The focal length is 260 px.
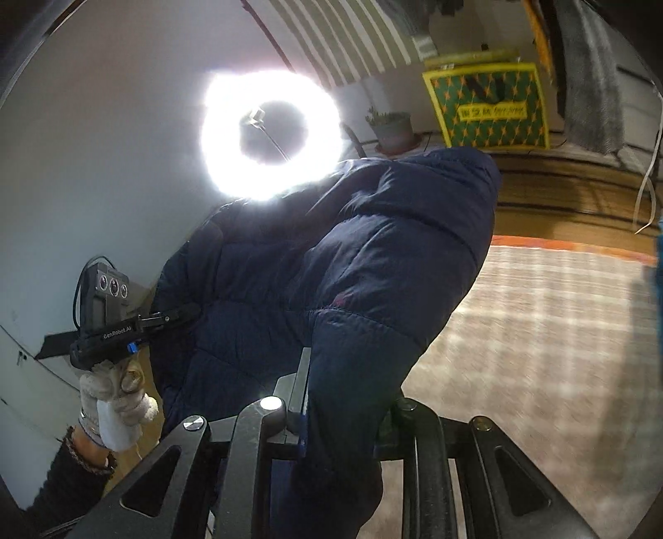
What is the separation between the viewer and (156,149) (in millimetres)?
1705

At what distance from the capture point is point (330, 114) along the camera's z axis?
448 mm

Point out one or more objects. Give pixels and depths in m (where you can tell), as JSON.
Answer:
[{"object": "potted plant", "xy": [392, 129], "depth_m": 0.737}, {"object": "green-and-yellow starred bag", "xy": [491, 110], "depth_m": 0.458}, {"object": "ring light", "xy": [269, 133]}, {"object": "wooden floor", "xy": [580, 195]}]

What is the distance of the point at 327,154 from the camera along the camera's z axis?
1.669 ft

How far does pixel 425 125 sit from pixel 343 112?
0.311 metres

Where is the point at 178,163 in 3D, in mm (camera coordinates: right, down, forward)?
(-1521, -1234, 1953)

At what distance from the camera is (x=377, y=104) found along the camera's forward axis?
730 mm

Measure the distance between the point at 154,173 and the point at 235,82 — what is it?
2.193 meters

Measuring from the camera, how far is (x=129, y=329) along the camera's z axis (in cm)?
23.1

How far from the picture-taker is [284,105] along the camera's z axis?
16.19 inches

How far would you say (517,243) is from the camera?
288mm

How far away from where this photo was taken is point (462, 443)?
6.5 centimetres

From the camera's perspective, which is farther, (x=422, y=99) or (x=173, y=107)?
(x=173, y=107)

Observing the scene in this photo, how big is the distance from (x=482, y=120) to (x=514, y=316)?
0.598 m

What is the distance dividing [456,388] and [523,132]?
701 mm

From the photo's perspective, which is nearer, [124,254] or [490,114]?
[490,114]

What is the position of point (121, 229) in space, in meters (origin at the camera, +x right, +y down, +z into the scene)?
(-2.002, -0.558, 1.741)
